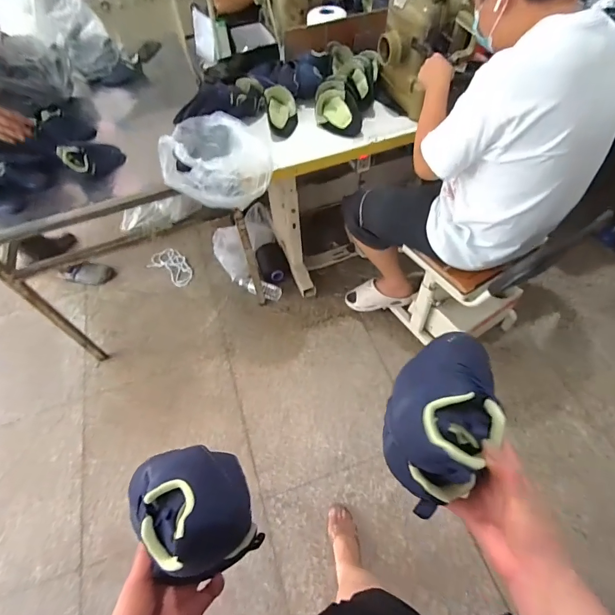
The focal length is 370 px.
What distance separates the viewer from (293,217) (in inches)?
58.18

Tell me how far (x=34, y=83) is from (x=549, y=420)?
7.000 ft

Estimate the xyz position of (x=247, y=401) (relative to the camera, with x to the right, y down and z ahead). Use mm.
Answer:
(-244, 378, 1489)

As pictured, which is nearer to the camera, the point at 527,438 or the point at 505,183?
the point at 505,183

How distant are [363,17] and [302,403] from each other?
1490mm

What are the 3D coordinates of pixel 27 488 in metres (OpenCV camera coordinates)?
(-1.031, 0.665, 1.359)

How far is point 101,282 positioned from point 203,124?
1085 millimetres

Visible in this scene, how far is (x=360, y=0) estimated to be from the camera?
152.1cm

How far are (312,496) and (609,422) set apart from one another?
3.712ft

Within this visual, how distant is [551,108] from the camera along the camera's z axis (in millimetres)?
772

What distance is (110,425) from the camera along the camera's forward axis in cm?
144.1

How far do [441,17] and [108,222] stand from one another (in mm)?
1835

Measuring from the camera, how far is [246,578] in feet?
3.81

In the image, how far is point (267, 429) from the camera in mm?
1419

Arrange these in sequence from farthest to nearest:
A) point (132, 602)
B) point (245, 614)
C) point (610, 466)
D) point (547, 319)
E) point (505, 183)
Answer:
point (547, 319) > point (610, 466) > point (245, 614) > point (505, 183) > point (132, 602)

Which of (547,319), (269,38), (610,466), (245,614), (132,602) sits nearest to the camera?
(132,602)

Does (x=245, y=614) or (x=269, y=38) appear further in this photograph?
(x=269, y=38)

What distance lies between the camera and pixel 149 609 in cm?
37.8

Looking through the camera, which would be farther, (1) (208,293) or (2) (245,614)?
(1) (208,293)

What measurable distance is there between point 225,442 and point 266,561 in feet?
1.39

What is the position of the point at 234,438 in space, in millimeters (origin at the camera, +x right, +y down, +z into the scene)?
(-281, 509, 1431)

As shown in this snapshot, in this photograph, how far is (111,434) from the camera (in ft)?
4.68

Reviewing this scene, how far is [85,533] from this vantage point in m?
1.26
